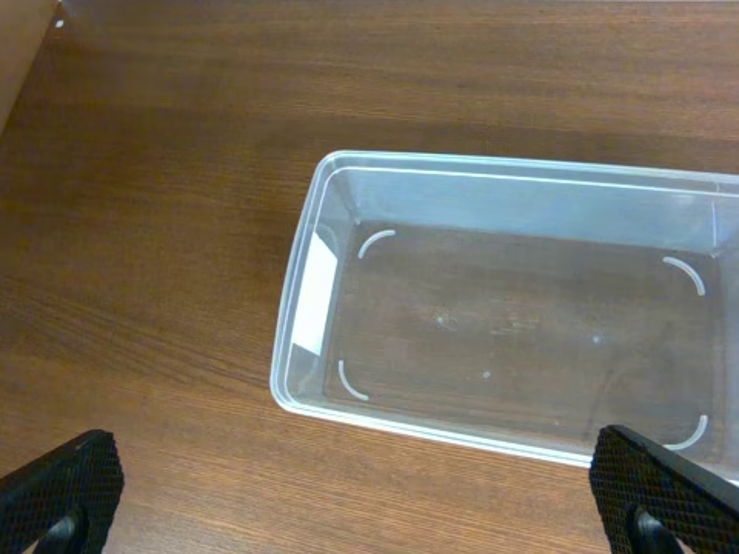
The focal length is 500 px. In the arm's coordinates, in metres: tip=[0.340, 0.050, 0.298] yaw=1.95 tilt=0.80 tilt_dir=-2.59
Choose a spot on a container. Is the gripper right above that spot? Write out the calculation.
Container: at (313, 300)
Going straight down, the gripper lands at: (428, 452)
Offset right in the picture ≈ -0.077 m
Offset up in the picture ≈ 0.106 m
Picture right, in the arm's axes = (cos(yaw), sin(yaw)) = (cos(1.95), sin(1.95)) = (-0.370, 0.929)
Picture up, in the arm's axes = (-sin(yaw), cos(yaw)) = (-0.929, -0.370)
Move = offset right · picture right + offset up · picture up = -0.077 · (-0.370, 0.929) + 0.106 · (-0.929, -0.370) = (-0.070, -0.111) m
Goal = tip + move = (0.340, 0.050) + (-0.070, -0.111) = (0.270, -0.061) m
Distance to move = √((-0.070)² + (-0.111)²) = 0.131 m
Lined up (within 0.02 m)? 0.131 ≥ 0.02, so no
